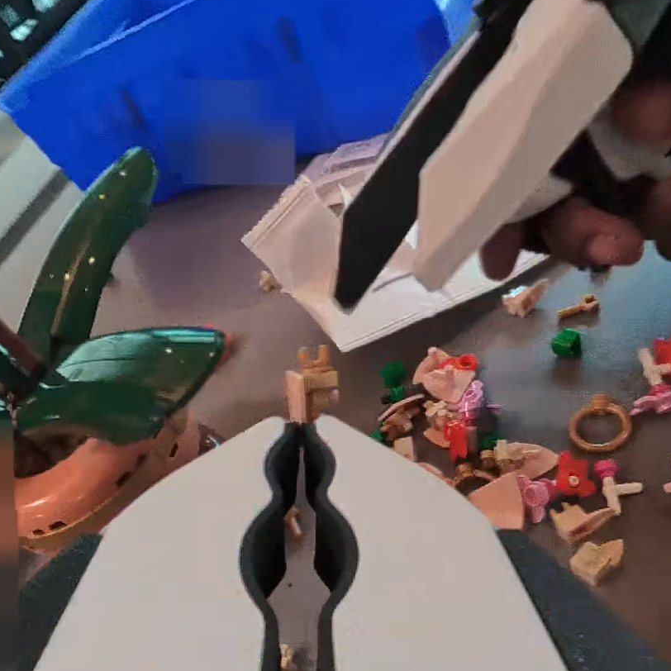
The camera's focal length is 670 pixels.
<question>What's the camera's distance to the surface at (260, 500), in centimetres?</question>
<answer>9.8 centimetres</answer>
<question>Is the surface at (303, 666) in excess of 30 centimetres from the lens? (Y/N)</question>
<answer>N</answer>
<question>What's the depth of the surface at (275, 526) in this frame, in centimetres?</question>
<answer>9.7 centimetres</answer>
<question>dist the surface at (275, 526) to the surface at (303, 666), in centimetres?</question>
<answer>12.3 centimetres</answer>
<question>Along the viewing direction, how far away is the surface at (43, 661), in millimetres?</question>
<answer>68 millimetres</answer>
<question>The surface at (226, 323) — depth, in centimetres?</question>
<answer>35.7 centimetres</answer>
